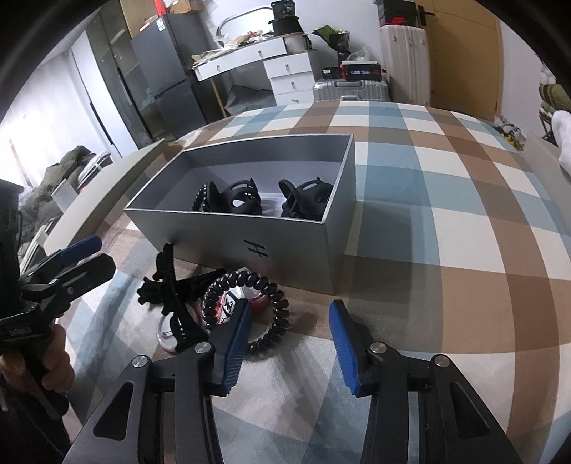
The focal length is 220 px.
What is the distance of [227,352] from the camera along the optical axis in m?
0.073

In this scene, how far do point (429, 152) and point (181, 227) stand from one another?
0.954 feet

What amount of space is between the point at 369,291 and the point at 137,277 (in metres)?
0.224

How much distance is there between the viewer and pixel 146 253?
212 mm

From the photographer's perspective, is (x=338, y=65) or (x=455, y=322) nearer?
(x=455, y=322)

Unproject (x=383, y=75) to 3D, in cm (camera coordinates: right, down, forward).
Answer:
(58.3, -110.2, 99.8)

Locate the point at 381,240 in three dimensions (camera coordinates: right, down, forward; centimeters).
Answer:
(6.9, -0.6, 15.9)

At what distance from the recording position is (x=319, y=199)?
159 mm

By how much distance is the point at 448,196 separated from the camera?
0.173 m

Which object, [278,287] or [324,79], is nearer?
[278,287]

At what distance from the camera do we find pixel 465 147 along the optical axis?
224mm

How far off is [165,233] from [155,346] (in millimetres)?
93

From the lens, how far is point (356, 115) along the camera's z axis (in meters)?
0.340

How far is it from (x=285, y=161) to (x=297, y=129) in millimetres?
198

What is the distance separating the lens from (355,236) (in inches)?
6.58

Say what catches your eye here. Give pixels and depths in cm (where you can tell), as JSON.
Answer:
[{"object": "grey open box", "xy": [285, 246], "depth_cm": 11.4}, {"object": "black spiral hair tie", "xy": [271, 311]}]

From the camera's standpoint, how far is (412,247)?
0.148 m
